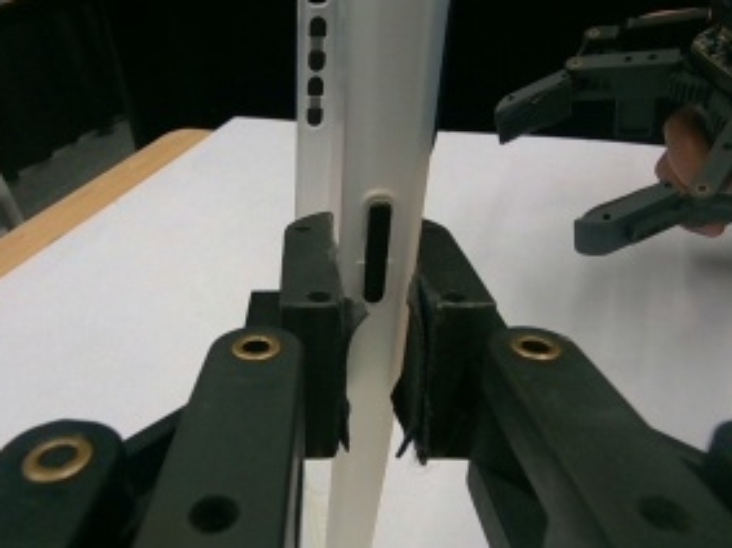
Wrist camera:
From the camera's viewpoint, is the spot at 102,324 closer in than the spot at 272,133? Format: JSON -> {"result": true}
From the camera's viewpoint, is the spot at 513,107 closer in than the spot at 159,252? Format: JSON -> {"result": true}
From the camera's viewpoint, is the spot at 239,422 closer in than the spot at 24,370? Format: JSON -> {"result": true}
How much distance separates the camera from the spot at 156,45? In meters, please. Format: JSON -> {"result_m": 1.29}
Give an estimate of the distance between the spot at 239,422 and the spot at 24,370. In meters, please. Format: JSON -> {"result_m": 0.33}
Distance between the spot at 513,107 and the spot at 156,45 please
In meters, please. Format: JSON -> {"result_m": 1.23}
